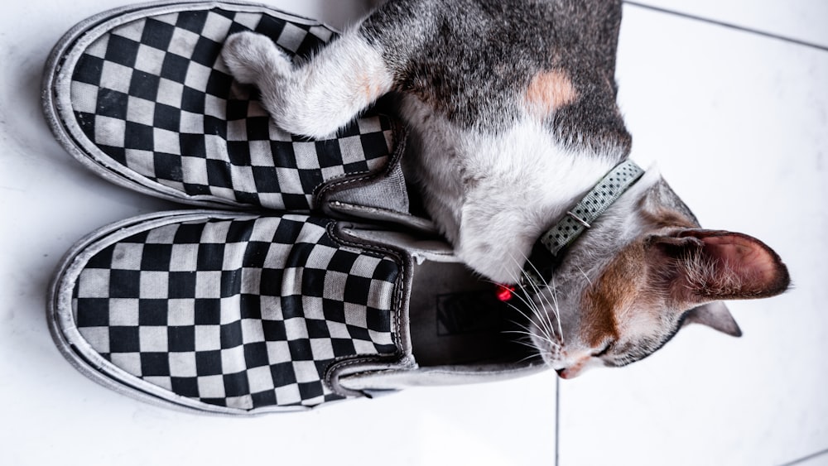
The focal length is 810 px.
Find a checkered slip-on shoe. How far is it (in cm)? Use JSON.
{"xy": [276, 313], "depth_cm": 42.8}
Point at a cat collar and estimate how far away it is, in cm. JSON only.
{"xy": [576, 223], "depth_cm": 41.4}
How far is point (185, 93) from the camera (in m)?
0.416
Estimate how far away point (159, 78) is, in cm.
41.0
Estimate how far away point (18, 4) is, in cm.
42.2
